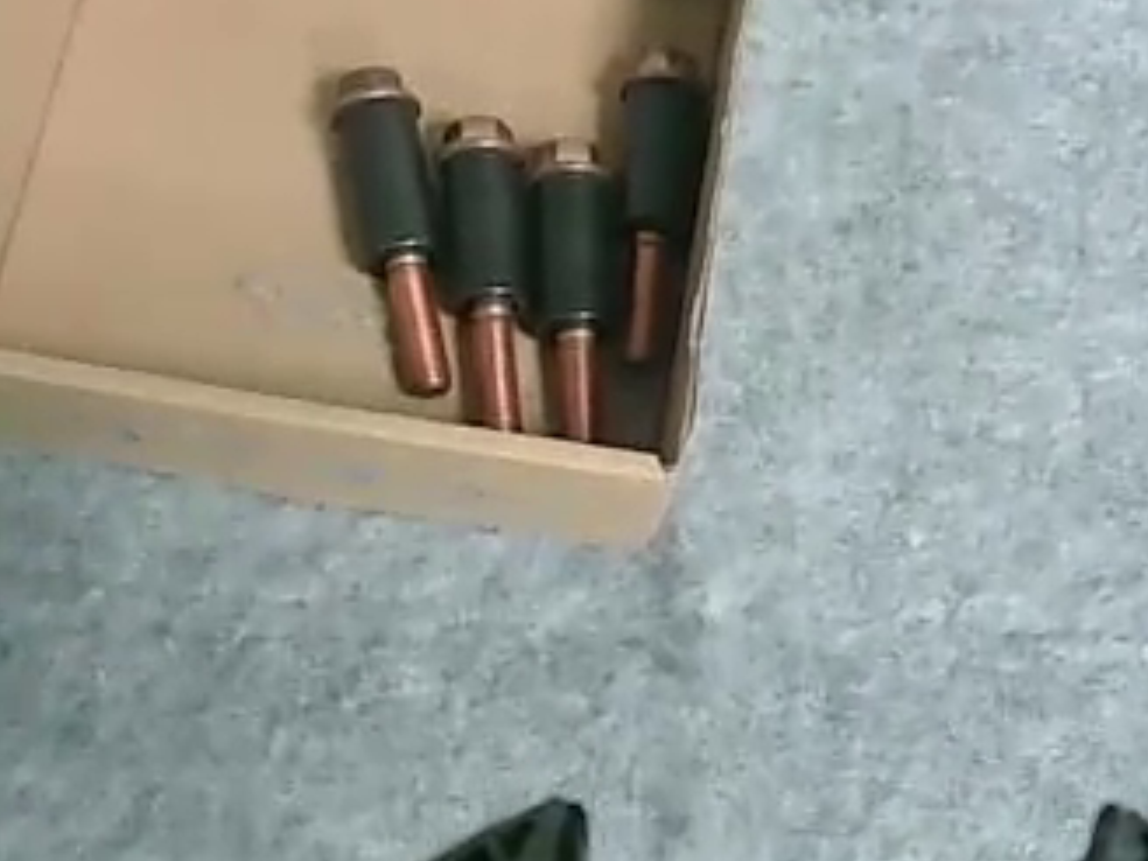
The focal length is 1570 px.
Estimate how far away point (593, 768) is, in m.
0.328
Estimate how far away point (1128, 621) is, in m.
0.351
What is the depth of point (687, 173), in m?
0.353
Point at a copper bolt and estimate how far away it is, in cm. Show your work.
Position in the image: (411, 316)
Edges: (399, 256), (428, 397)
Apparent size = sqrt((428 - 399)**2 + (397 - 256)**2) = 144 px
Actual size ~ 3.1 cm
Distance = focal length * actual size / apparent size = 1570 * 3.1 / 144 = 33.8 cm
